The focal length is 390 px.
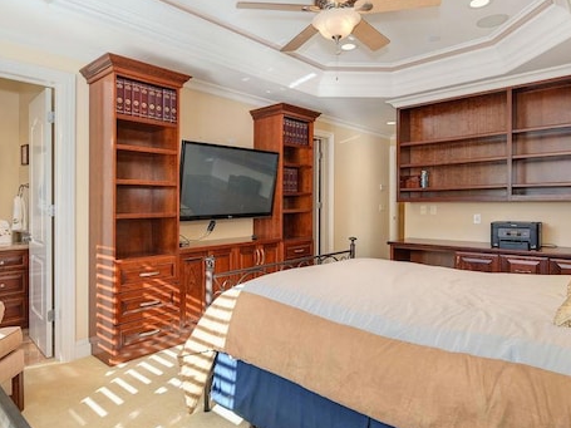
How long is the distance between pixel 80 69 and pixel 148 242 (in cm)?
159

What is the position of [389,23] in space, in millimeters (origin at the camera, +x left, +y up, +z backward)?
(-891, 1629, -3236)

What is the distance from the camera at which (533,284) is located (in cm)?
218

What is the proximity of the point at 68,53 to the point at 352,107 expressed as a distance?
320cm

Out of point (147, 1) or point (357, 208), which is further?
point (357, 208)

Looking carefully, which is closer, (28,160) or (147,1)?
(147,1)

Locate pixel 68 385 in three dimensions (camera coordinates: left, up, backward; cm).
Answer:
(148, -117, -276)

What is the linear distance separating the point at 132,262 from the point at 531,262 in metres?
3.54

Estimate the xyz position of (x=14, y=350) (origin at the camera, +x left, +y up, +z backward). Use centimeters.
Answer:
(157, -79, -236)

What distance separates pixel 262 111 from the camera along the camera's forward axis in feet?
14.8

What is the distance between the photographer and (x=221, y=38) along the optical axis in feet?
11.2

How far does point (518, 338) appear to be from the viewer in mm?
1318

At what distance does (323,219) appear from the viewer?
18.7 ft

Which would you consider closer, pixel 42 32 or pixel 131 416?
pixel 131 416

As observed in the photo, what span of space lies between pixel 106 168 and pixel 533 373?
304cm

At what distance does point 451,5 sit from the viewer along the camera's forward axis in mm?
2940

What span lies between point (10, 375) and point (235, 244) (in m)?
2.04

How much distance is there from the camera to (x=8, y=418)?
1.31m

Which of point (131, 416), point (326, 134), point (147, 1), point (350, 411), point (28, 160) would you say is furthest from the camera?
point (326, 134)

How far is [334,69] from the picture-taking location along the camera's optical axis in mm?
4318

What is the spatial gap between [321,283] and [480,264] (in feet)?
8.21

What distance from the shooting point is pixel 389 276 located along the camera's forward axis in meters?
2.32

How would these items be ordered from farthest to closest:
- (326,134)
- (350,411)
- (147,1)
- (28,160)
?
(326,134), (28,160), (147,1), (350,411)
